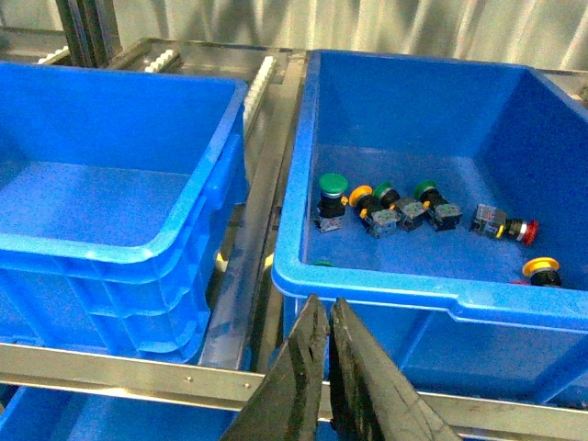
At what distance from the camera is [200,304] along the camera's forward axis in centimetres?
37.5

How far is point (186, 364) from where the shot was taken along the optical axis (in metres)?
0.37

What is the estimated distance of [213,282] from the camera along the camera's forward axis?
441 mm

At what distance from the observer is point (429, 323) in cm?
26.9

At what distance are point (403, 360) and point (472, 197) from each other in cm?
39.1

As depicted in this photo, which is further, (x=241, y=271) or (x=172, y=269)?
(x=241, y=271)

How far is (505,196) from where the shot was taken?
60.1 centimetres

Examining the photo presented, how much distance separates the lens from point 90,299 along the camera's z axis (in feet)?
0.98

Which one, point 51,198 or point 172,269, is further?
point 51,198

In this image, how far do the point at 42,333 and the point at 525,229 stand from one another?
0.59 m

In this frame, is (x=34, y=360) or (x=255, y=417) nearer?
(x=255, y=417)

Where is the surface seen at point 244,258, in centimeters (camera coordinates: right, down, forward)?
(-6.2, 4.1, 46.6)

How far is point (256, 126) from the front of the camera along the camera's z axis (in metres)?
0.80

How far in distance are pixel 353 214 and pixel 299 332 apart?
497 millimetres

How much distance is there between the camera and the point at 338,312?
9.2 cm

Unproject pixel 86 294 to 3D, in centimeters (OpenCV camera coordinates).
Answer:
(-16.7, 5.5, 29.4)

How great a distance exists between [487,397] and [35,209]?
0.64m
